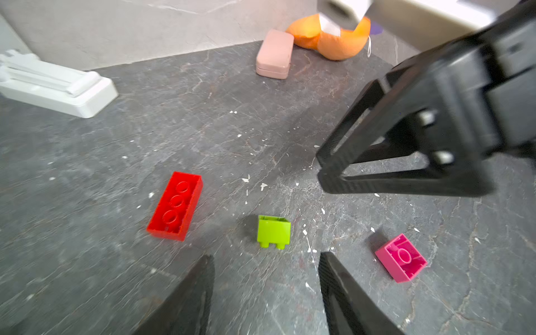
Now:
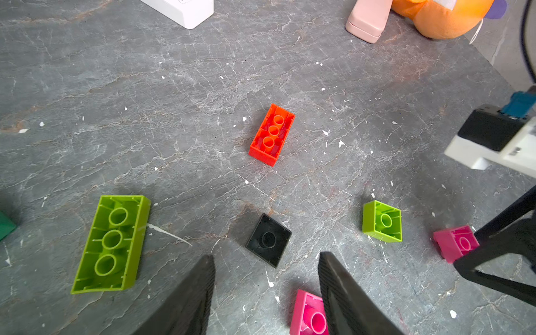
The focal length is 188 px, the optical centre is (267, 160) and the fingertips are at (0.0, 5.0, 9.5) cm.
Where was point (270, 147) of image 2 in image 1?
[171, 221]
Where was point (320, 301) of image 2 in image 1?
out of view
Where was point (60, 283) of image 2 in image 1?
out of view
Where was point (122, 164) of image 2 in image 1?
out of view
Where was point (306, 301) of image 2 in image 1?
out of view
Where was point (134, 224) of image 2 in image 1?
out of view
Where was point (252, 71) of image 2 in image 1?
[160, 141]
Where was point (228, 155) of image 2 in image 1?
[130, 245]
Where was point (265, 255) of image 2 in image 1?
out of view
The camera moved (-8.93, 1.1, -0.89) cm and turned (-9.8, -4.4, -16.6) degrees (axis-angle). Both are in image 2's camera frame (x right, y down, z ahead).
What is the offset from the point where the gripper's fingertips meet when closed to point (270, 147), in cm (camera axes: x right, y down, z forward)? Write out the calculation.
Match in image 1: (171, 221)
Lens distortion: small
Without the rotation = (171, 221) rotated by (9.8, 4.4, 16.6) degrees = (183, 160)
Parallax in x = 183 - 270 = -87 px
Pixels from centre = 183 - 267 = -84 px
Depth = (focal length * move right - pixels from centre * move ahead) / parallax = (188 * (-8.93) - (-84) * (-0.89)) / (-87) = (-1678.84 - 74.76) / (-87) = -1753.6 / (-87) = 20.2 cm
Right of the camera = (x - centre x) * depth / focal length = (270 - 267) * 20.2 / 188 = 0.3 cm
Down from the camera = (y - centre y) * depth / focal length = (147 - 160) * 20.2 / 188 = -1.4 cm
From the fingertips = (right, down, depth) - fingertips = (0.3, -1.4, 20.2) - (0.0, 5.0, 9.5) = (0.3, -6.4, 10.7) cm
Is that point where the fingertips would close? no
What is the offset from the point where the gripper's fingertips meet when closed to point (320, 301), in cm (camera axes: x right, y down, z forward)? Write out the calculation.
Match in image 1: out of view, so can't triangulate
Depth ≈ 15.6 cm
Right of the camera ≈ 4.4 cm
Down from the camera ≈ 11.0 cm
From the fingertips = (right, down, depth) - fingertips = (4.4, 11.0, 15.6) - (0.0, 5.0, 9.5) = (4.4, 6.0, 6.1) cm
Is that point where the fingertips would close? no
